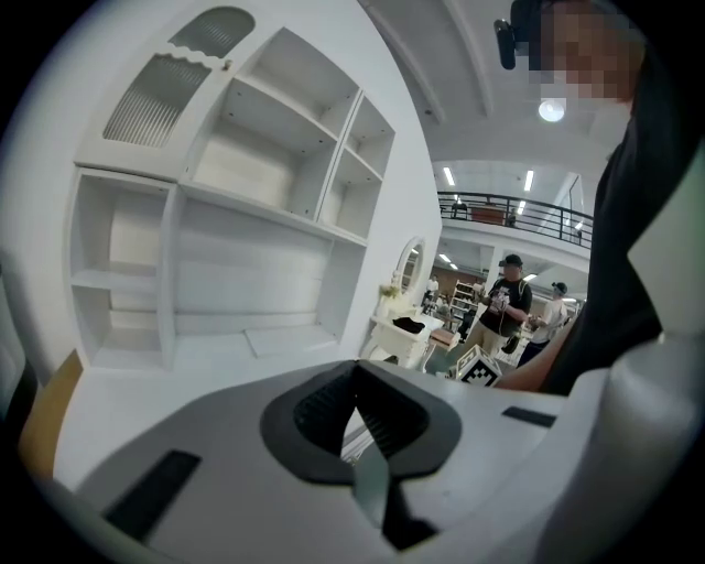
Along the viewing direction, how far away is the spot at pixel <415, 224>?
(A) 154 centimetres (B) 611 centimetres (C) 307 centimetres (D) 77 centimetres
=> A
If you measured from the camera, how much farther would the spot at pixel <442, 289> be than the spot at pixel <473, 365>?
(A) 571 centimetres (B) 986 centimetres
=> A
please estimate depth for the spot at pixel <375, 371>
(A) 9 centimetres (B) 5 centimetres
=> A
